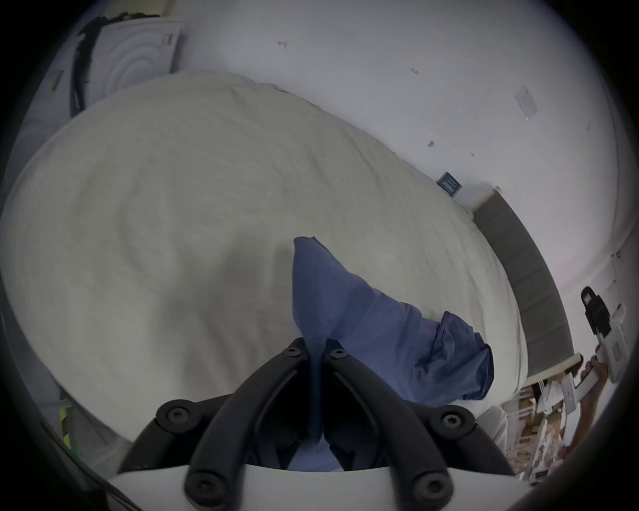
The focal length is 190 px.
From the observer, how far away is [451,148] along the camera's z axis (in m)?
0.85

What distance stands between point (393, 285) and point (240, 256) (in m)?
0.23

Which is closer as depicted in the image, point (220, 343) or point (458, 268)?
point (220, 343)

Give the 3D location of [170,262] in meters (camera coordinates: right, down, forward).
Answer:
(-0.155, 0.006, 0.158)

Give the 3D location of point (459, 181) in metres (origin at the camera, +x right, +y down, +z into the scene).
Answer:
(0.958, -0.515, 1.002)

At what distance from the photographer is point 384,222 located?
1.238 ft

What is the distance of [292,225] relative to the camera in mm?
256

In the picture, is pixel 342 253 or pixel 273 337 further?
pixel 342 253

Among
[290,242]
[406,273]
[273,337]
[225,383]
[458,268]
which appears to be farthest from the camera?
[458,268]

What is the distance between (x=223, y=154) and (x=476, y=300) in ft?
2.38

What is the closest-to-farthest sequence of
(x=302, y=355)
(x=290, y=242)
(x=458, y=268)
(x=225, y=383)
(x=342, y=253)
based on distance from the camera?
(x=302, y=355), (x=225, y=383), (x=290, y=242), (x=342, y=253), (x=458, y=268)

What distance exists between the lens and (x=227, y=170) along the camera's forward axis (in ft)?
0.83

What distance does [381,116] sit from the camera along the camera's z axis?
806mm

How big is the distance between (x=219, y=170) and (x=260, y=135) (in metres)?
0.16

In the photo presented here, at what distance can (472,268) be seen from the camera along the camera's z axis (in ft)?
1.73

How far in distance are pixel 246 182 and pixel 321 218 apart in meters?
0.13

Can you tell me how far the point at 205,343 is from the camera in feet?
0.46

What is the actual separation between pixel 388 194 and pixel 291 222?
329mm

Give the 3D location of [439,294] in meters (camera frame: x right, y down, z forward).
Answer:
(0.253, 0.081, 0.346)

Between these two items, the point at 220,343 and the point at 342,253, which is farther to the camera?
the point at 342,253

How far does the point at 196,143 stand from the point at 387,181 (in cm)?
50.5

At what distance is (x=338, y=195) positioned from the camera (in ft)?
1.13

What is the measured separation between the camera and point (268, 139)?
1.133ft
